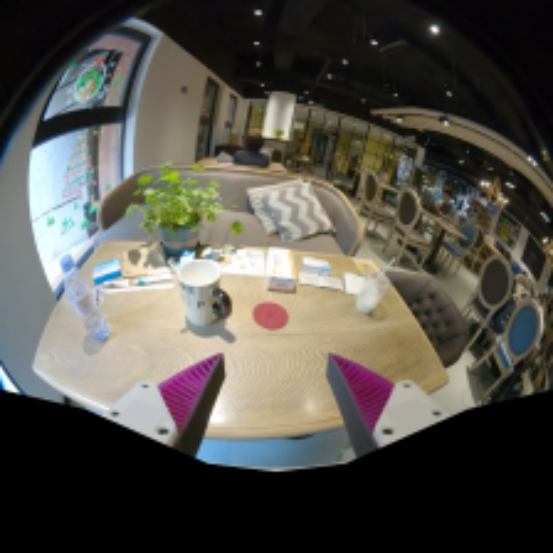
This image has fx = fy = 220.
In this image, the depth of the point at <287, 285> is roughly 606 mm.
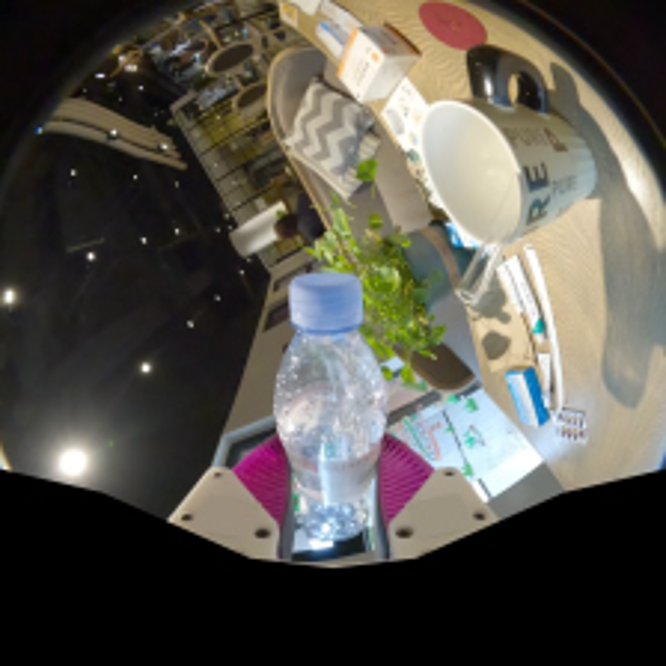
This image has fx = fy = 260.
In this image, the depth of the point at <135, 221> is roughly 2603 mm.
